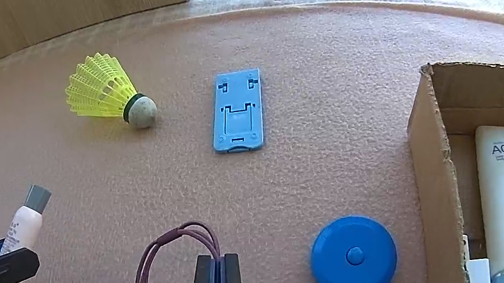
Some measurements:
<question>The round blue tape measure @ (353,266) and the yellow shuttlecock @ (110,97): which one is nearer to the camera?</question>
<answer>The round blue tape measure</answer>
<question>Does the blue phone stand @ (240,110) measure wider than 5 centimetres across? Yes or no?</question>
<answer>No</answer>
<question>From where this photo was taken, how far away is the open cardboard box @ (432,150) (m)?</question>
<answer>About 0.146 metres</answer>
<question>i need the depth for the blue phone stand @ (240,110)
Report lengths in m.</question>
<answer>About 0.248 metres</answer>
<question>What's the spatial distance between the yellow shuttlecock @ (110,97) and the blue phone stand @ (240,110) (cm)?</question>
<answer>About 10.8 centimetres</answer>
